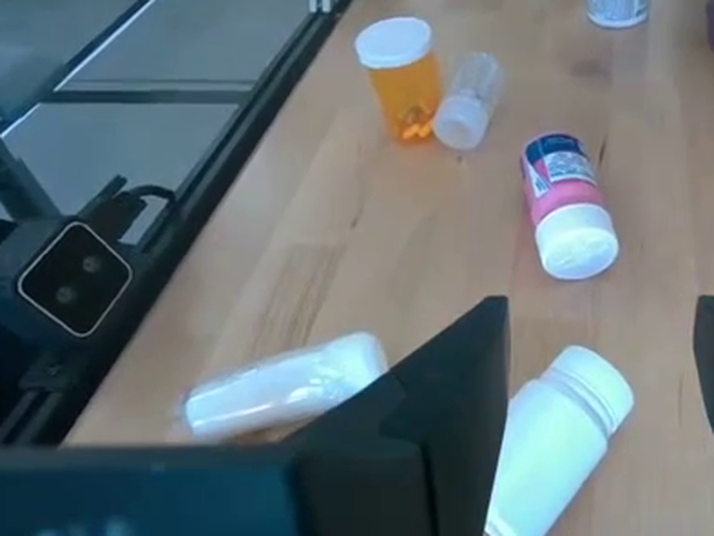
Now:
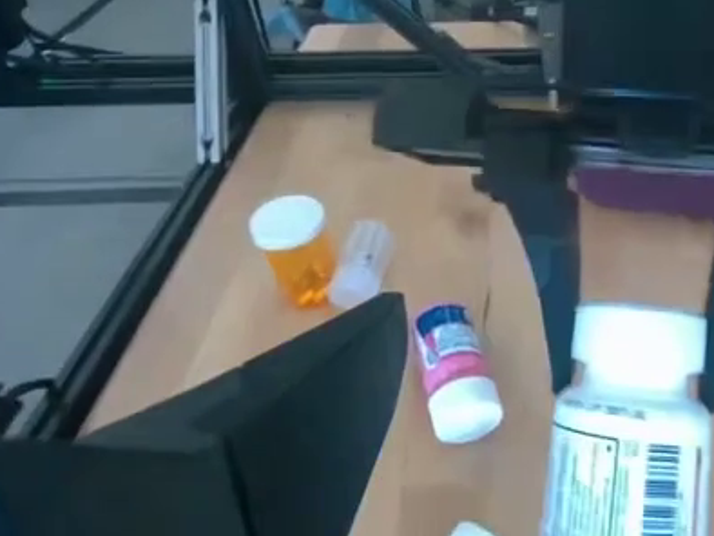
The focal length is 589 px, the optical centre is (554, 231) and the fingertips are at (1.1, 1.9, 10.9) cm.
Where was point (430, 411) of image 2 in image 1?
[537, 240]
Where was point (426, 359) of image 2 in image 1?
[536, 185]
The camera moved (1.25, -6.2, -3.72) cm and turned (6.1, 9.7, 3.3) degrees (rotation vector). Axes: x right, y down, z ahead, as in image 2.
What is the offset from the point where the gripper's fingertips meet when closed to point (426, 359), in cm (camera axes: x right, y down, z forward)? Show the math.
In image 1: (536, 185)
Lens distortion: small
Corrected for the turn = (536, 185) rotated by (-6.1, -9.7, -3.3) degrees = (434, 252)
Shift in y = 252 − 359 = -107 px
Pixels from centre = 252 − 231 = 21 px
Depth = (focal length × move down − pixels from centre × move ahead) / shift = (589 × (-6.2) − 21 × (-3.72)) / (-107) = (-3651.8 − (-78.12)) / (-107) = -3573.68 / (-107) = 33.4 cm
Right of the camera = (x − centre x) × depth / focal length = (426 − 554) × 33.4 / 589 = -7.3 cm
Down from the camera = (y − centre y) × depth / focal length = (359 − 231) × 33.4 / 589 = 7.3 cm
Offset = (right, down, depth) − fingertips = (-7.3, 7.3, 33.4) − (1.1, 1.9, 10.9) = (-8.4, 5.4, 22.5) cm
Between the fingers? no
